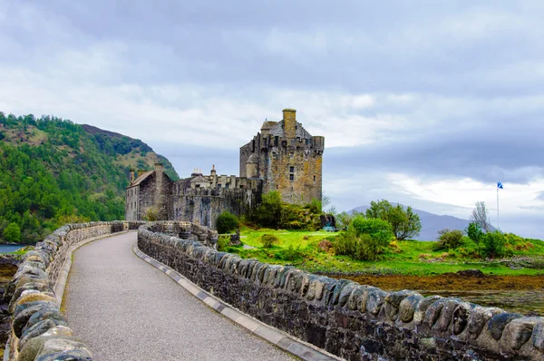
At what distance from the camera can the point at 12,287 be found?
8719 millimetres

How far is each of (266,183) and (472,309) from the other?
64.4 meters

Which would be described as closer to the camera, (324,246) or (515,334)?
(515,334)

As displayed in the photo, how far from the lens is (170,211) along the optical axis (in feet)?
232

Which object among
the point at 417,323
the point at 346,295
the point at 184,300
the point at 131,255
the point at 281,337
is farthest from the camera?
the point at 131,255

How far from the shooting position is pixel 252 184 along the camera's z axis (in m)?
69.1

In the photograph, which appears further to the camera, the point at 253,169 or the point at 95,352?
the point at 253,169

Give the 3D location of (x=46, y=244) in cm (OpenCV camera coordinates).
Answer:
(-551, 156, 1484)

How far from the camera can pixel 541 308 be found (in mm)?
28016

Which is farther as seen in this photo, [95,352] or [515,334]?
[95,352]

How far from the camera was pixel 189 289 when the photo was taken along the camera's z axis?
13.9m

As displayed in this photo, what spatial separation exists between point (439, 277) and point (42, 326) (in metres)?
39.7

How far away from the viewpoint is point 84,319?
10352 mm

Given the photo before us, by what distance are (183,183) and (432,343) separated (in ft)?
219

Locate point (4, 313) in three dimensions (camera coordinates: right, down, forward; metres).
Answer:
(-7.40, 3.68, 16.83)

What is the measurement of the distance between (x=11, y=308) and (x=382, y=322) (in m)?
4.40

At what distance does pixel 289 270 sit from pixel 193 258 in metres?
5.92

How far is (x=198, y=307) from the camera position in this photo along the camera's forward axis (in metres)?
11.7

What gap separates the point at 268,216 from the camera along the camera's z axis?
64500 mm

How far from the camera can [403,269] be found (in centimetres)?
4600

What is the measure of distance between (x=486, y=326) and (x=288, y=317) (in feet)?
12.8

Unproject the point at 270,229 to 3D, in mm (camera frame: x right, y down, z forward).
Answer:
(-142, 5055, 63281)

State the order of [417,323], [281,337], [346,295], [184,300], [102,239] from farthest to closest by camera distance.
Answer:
[102,239]
[184,300]
[281,337]
[346,295]
[417,323]
